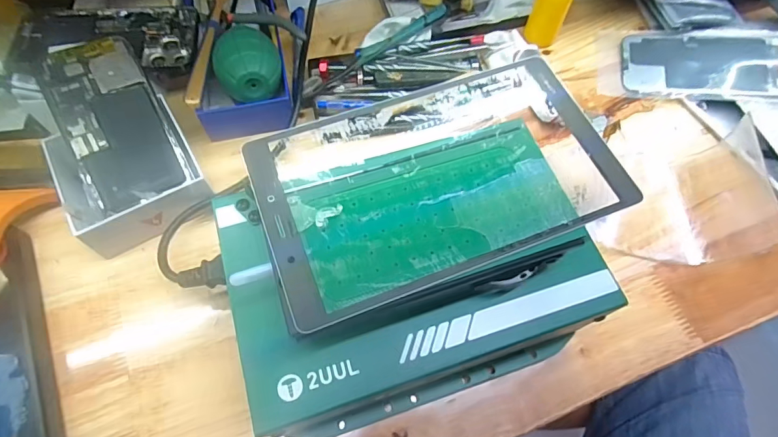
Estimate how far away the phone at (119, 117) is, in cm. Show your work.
Edges: (80, 43), (146, 201)
Physical span parallel to the image plane ≈ 14.6 cm
Span in pixels = √((146 - 80)² + (201 - 43)²) = 171 px
Focal length ≈ 440 px
Distance from the camera = focal length · physical span / span in pixels = 440 · 14.6 / 171 = 37.6 cm
